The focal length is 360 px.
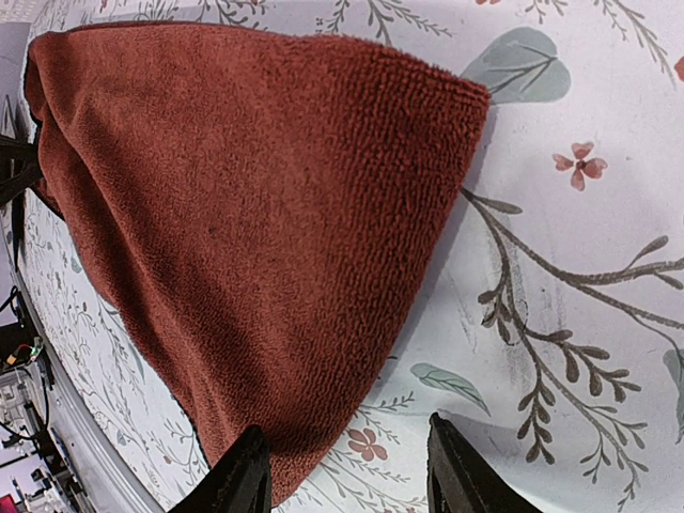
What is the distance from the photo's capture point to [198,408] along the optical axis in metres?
0.127

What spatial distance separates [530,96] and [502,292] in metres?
0.046

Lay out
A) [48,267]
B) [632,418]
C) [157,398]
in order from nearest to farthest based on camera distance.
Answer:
[632,418]
[157,398]
[48,267]

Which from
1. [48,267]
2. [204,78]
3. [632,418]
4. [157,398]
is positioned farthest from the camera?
[48,267]

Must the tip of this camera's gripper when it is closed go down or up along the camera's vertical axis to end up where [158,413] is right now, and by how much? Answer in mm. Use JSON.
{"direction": "down", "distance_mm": 45}

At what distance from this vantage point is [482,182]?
0.079 m

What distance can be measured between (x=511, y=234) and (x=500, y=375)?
0.036 metres

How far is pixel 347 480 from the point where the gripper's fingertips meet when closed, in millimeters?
37

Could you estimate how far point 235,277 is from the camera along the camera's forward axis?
0.109 meters

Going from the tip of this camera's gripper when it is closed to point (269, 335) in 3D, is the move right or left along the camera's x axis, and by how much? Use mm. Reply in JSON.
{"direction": "left", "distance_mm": 23}

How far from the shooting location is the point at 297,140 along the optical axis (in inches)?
3.25

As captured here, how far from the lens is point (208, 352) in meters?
0.113

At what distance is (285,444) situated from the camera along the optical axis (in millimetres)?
101

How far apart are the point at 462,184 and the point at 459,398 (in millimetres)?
56

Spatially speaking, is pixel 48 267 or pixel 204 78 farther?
pixel 48 267

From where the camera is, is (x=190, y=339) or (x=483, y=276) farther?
(x=190, y=339)

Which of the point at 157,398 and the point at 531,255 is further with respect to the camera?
the point at 157,398

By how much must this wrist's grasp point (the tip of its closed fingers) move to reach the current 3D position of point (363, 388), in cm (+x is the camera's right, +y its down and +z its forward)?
(0.4, -1.5, 0.4)

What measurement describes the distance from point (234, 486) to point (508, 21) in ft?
0.398

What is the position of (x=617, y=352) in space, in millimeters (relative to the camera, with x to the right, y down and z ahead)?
(64, 23, 66)

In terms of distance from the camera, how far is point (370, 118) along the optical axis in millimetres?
70

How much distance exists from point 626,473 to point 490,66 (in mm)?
112

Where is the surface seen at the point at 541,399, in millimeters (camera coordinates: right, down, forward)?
(50, 36, 78)

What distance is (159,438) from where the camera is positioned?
0.650 feet

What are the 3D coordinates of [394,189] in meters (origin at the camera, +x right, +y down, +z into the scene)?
(0.011, -0.014, 0.075)

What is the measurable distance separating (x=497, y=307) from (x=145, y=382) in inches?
7.93

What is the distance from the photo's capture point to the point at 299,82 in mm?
75
